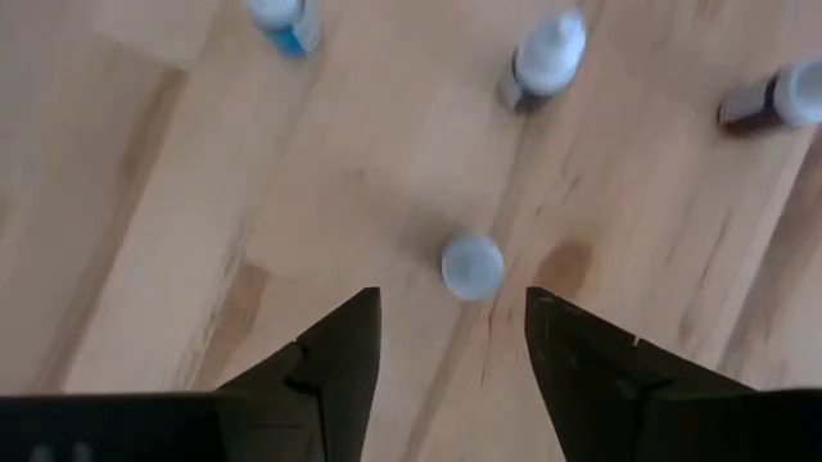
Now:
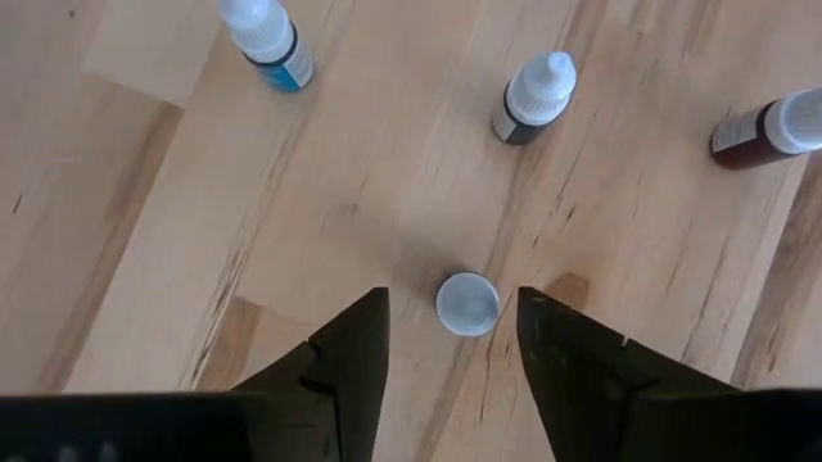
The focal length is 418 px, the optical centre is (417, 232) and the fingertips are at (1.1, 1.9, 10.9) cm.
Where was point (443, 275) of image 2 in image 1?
[448, 241]
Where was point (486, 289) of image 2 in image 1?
[490, 255]
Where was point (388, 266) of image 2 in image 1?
[393, 233]
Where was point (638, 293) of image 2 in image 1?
[640, 261]
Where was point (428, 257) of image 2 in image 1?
[433, 225]
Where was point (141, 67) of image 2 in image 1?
[147, 28]
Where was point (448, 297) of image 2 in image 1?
[453, 263]
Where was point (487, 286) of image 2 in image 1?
[491, 253]
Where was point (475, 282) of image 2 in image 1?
[480, 249]
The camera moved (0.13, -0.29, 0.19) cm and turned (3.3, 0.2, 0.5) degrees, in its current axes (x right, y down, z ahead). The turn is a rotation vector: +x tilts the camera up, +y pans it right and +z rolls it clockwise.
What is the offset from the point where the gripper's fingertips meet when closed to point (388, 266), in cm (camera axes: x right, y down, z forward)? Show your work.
In image 1: (393, 233)
Lens distortion: small
Corrected for the turn = (393, 233) rotated by (-3.3, -0.2, -0.5) degrees = (392, 257)
Parallax in y = 257 - 266 = -9 px, too small to triangulate
Estimated depth ~ 15.0 cm
Right of the camera = (x - centre x) * depth / focal length = (388 - 417) * 15.0 / 418 = -1.0 cm
Down from the camera = (y - centre y) * depth / focal length = (266 - 232) * 15.0 / 418 = 1.2 cm
Offset = (right, down, depth) - fingertips = (-1.0, 1.2, 15.0) - (1.1, 1.9, 10.9) = (-2.1, -0.7, 4.1) cm
If I closed now, would that point be between the fingertips? no
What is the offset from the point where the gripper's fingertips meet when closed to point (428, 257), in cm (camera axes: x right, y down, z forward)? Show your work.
In image 1: (433, 225)
Lens distortion: small
Corrected for the turn = (433, 225) rotated by (-3.3, -0.2, -0.5) degrees = (432, 249)
Parallax in y = 249 - 257 = -8 px, too small to triangulate
Estimated depth ~ 14.9 cm
Right of the camera = (x - centre x) * depth / focal length = (428 - 417) * 14.9 / 418 = 0.4 cm
Down from the camera = (y - centre y) * depth / focal length = (257 - 232) * 14.9 / 418 = 0.9 cm
Offset = (right, down, depth) - fingertips = (0.4, 0.9, 14.9) - (1.1, 1.9, 10.9) = (-0.7, -1.0, 4.0) cm
If I closed now, would that point be between the fingertips? no
